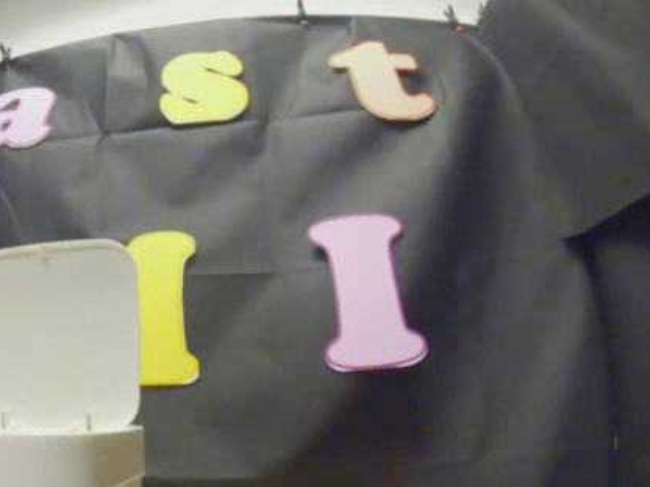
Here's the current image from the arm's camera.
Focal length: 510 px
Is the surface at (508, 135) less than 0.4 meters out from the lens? no
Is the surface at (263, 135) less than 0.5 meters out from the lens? no
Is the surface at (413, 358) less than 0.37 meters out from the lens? no
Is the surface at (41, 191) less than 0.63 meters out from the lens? no
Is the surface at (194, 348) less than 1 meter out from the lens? yes
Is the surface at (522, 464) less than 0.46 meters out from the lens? no
